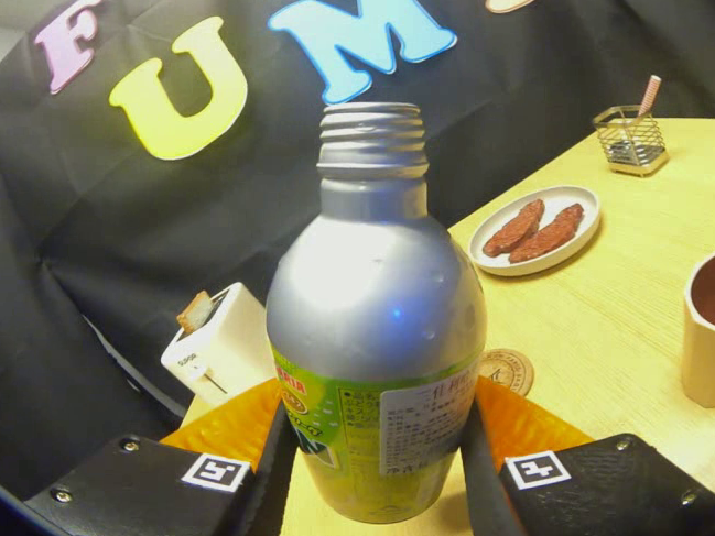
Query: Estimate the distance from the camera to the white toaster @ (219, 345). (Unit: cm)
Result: 41.5 cm
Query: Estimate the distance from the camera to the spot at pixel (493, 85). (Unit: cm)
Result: 67.0 cm
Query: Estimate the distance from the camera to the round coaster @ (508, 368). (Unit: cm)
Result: 33.1 cm
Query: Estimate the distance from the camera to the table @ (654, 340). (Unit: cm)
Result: 24.2 cm
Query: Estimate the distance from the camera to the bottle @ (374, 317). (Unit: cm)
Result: 7.9 cm
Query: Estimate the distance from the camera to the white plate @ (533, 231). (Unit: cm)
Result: 50.1 cm
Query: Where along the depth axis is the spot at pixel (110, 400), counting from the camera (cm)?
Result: 69.0 cm
